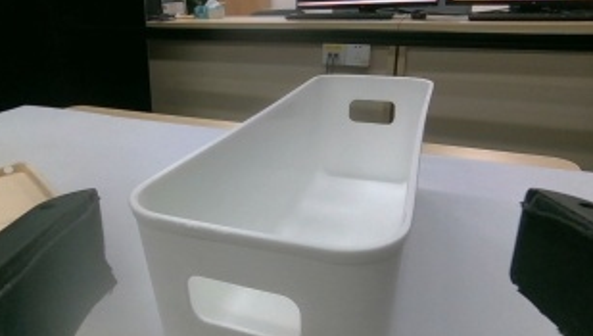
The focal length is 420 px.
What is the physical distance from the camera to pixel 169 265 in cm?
14.4

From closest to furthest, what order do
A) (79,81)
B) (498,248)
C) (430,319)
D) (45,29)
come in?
(430,319) < (498,248) < (45,29) < (79,81)

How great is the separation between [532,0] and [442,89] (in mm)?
475

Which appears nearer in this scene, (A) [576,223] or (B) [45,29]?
(A) [576,223]

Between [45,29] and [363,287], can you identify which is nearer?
[363,287]

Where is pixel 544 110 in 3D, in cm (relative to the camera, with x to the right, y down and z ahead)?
(80.9, -18.9, 141.9)

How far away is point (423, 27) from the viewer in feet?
3.672

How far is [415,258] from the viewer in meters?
0.283

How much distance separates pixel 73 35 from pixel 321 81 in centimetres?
145.6

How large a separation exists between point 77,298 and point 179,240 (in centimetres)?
6.2

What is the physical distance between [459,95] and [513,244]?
1.293 metres

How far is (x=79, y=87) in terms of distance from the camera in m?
1.562

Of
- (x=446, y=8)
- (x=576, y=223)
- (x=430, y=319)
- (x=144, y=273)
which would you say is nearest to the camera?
(x=576, y=223)

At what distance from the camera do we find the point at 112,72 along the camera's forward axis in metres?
1.487

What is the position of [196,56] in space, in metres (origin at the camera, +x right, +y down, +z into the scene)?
(-0.422, -0.468, 1.737)

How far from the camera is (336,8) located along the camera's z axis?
183.9 centimetres

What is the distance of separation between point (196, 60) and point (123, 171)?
1.426m

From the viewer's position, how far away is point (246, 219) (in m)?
0.254

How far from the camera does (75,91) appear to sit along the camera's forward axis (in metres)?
1.565

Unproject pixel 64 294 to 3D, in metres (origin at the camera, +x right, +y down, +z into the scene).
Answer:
(-0.041, 0.022, 0.070)

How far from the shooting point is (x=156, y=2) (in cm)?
201.9
